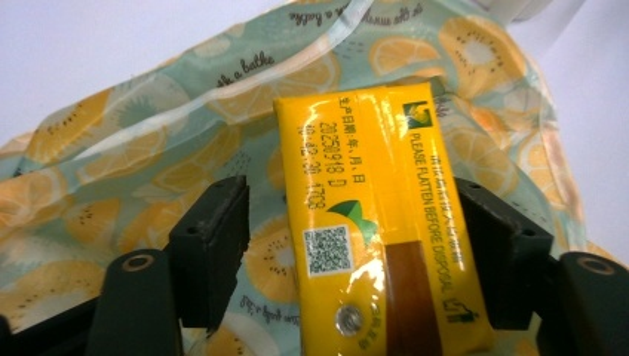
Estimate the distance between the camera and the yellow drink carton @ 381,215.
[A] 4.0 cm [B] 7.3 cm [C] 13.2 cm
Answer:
B
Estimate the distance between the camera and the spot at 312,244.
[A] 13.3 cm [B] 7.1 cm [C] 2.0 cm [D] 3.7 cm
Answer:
B
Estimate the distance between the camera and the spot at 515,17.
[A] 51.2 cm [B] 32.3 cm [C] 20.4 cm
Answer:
C
